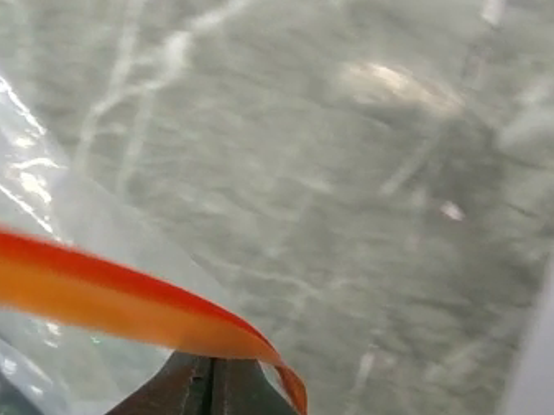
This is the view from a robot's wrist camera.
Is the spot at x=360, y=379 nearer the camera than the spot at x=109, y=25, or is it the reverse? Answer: Should be the spot at x=360, y=379.
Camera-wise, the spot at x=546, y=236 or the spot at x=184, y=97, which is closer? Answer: The spot at x=546, y=236 is closer.
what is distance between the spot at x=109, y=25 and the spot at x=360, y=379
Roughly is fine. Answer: Estimated: 7 inches.
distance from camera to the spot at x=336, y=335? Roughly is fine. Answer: Looks like 9 inches.
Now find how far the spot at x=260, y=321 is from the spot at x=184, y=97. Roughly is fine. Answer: It comes to 4 inches.
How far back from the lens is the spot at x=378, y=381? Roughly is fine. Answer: About 9 inches.
